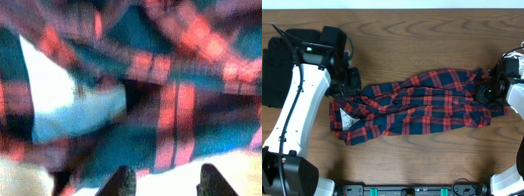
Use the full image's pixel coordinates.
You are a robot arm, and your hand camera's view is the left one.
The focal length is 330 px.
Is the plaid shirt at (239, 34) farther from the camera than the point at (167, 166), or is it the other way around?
The point at (167, 166)
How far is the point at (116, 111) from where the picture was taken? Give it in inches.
11.1 in
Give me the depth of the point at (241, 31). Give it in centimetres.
22.0 cm
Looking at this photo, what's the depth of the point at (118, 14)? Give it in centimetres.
21.1 cm
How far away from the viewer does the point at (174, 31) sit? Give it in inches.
8.7 in
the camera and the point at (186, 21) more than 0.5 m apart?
No
